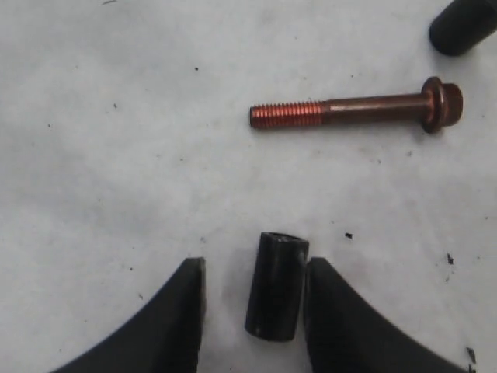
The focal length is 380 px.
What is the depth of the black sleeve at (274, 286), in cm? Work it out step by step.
True size ≈ 1.7 cm
Endpoints: (251, 283), (301, 291)
Apparent size = √((301 − 251)² + (291 − 283)²) = 51 px
Depth = focal length × true size ÷ apparent size = 380 × 1.7 ÷ 51 = 12.7 cm
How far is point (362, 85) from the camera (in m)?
0.139
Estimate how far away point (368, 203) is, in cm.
13.8
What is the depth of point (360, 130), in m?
0.139
